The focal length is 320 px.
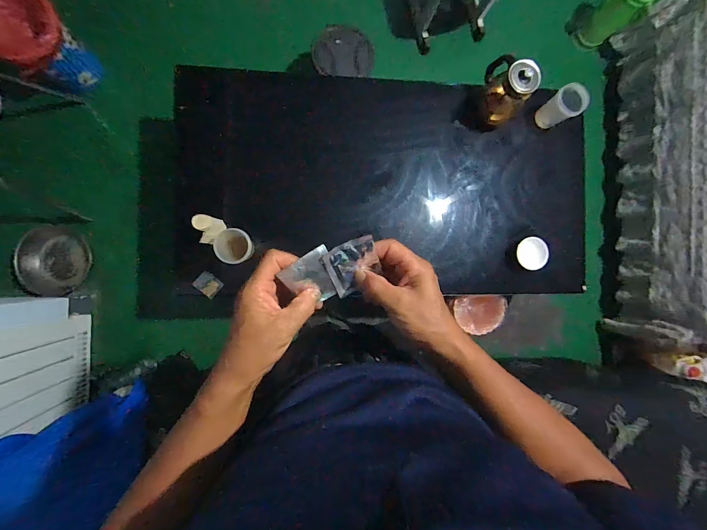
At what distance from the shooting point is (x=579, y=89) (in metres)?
1.026

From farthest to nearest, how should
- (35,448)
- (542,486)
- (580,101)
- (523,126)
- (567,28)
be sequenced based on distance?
(567,28), (523,126), (580,101), (35,448), (542,486)

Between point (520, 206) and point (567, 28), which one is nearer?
point (520, 206)

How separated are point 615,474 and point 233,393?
0.413 metres

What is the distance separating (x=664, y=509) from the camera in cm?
126.3

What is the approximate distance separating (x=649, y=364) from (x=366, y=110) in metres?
1.615

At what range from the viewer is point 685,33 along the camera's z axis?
1.357m

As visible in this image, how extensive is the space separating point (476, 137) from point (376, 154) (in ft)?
1.162

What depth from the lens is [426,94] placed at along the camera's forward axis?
1020 millimetres

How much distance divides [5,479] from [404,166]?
1.342 m

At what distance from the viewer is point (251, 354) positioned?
0.320 meters

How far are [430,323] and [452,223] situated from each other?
0.822 m

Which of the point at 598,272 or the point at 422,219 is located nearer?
the point at 422,219

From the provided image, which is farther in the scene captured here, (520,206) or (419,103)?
(520,206)

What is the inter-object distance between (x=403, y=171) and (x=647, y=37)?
4.698ft

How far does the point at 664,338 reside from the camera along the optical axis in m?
1.383

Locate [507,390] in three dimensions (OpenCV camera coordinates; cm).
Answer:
(17.4, 14.1, 36.5)

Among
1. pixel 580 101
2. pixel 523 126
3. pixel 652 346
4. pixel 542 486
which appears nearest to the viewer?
pixel 542 486

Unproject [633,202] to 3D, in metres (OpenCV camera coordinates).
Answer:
(1.290, -0.289, 1.497)

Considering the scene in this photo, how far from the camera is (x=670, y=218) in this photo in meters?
1.330

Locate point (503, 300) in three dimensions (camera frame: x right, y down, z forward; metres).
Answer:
(0.541, 0.128, 1.175)

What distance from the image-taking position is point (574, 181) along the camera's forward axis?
3.776 feet

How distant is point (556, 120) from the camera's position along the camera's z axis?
1.084 m
